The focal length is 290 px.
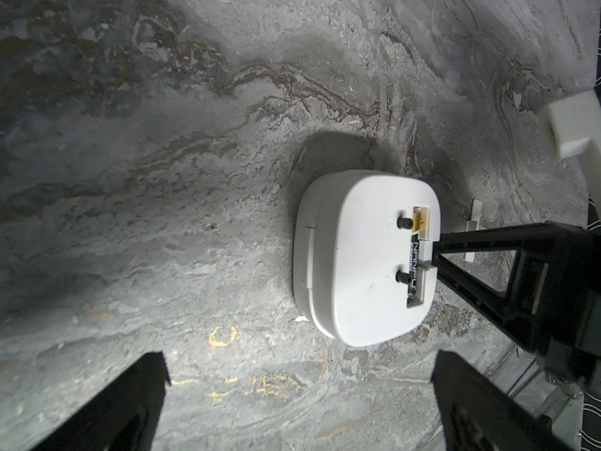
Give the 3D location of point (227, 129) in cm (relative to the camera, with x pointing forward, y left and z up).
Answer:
(14.2, 3.6, 4.6)

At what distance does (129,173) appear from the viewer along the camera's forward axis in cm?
12.2

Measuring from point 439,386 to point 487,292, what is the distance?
0.419 feet

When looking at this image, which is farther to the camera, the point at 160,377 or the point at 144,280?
the point at 144,280

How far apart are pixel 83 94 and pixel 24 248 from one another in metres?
0.06

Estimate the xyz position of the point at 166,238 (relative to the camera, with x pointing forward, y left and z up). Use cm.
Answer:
(13.2, 6.2, -0.5)

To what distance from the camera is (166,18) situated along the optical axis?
0.12m

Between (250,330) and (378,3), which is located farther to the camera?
(378,3)

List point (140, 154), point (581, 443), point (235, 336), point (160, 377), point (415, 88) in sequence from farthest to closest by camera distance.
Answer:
point (581, 443) → point (415, 88) → point (235, 336) → point (140, 154) → point (160, 377)

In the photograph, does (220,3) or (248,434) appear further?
(248,434)

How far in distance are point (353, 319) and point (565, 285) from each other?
126mm

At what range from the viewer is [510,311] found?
188 millimetres

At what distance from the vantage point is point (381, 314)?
16.2 centimetres

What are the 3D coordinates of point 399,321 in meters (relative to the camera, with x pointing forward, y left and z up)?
(0.172, -0.059, -0.053)

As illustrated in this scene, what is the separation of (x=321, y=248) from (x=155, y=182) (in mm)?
83

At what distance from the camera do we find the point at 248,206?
0.15 m

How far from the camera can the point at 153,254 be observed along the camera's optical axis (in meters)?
0.13

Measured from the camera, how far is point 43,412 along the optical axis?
0.12m

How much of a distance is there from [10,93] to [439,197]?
26.9cm

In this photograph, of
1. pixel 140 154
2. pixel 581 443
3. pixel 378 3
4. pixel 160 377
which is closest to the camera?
pixel 160 377

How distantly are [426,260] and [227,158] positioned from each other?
132 mm

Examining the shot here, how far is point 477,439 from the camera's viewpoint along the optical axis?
0.08 m

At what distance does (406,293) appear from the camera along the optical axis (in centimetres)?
17.3
